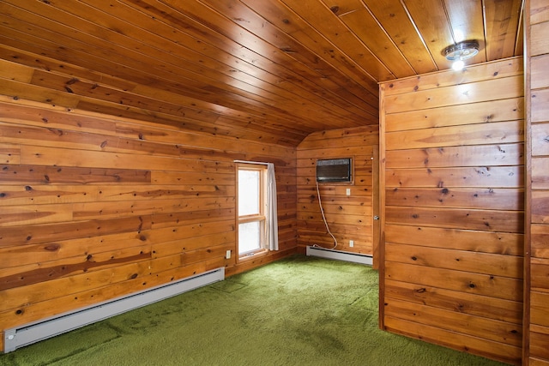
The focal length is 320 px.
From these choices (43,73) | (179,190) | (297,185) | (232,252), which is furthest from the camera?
(297,185)

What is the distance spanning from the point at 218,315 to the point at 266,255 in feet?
6.70

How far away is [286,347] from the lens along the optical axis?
8.51ft

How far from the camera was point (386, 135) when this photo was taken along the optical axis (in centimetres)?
279

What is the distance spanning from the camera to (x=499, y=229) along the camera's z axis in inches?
91.6

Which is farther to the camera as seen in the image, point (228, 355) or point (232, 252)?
point (232, 252)

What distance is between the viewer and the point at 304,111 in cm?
404

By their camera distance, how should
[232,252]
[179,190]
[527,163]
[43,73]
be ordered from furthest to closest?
[232,252], [179,190], [43,73], [527,163]

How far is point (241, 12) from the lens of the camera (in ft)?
5.44

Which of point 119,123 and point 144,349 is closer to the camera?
point 144,349

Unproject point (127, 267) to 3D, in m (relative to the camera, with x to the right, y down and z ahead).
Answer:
(-1.53, 0.89, 3.30)

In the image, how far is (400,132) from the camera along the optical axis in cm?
273

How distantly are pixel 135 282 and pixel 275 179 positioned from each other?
2.75 metres

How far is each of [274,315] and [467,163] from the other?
2.23 m

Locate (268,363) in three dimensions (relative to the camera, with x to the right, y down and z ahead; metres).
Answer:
(-0.04, 1.36, 2.38)

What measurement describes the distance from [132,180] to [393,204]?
2618 mm

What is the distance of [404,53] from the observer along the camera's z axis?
7.19 feet

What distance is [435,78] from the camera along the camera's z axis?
2.57 meters

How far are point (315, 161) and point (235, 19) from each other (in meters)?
4.07

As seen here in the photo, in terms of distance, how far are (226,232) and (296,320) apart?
175 cm

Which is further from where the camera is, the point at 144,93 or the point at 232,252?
the point at 232,252

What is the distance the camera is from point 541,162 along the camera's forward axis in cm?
151

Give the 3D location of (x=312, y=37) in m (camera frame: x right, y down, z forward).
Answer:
(0.23, -0.89, 1.92)
